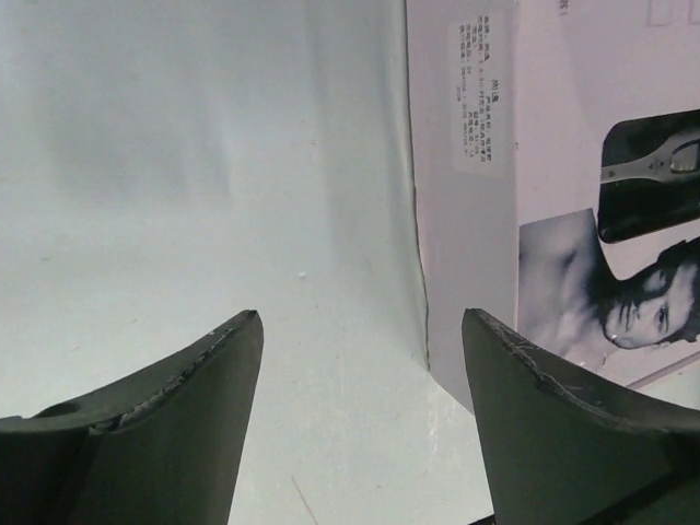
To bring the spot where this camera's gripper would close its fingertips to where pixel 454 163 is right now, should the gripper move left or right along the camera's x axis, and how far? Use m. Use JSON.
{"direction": "right", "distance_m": 0.036}

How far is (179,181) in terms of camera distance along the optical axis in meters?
0.167

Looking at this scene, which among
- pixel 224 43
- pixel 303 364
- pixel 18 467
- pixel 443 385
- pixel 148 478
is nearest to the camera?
pixel 18 467

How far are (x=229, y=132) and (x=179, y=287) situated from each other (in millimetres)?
59

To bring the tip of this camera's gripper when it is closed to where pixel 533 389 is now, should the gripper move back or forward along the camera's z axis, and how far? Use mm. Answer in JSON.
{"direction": "back", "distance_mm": 64}

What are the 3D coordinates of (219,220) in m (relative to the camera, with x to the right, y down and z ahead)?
(-0.048, -0.016, 0.176)

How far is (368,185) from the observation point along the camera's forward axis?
196 mm

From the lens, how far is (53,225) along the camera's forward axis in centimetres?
15.5

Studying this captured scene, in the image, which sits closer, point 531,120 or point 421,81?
point 531,120

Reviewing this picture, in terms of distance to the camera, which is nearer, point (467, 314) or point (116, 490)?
point (116, 490)

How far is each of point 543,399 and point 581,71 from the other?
0.378 feet

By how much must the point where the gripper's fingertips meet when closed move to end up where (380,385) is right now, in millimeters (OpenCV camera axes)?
(11, 40, 77)

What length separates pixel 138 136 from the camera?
0.158 meters

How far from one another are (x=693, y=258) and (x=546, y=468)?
0.559 feet

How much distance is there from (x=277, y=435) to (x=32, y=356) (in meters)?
0.101

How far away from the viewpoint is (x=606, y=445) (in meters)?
0.059

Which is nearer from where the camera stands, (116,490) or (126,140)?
(116,490)

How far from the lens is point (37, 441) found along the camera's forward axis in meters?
0.049

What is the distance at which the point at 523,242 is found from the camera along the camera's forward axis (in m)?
0.156

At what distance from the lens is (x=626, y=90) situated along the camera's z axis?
0.157 m

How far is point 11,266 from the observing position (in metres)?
0.154

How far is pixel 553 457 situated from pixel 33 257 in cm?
16.2

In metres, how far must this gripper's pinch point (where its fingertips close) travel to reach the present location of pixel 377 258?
0.062

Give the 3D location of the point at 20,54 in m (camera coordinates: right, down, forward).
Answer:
(-0.097, -0.061, 0.141)

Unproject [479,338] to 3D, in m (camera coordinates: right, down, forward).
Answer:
(0.035, 0.020, 0.125)

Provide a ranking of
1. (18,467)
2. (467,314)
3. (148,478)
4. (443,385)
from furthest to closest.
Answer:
(443,385) → (467,314) → (148,478) → (18,467)

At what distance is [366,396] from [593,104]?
0.155 m
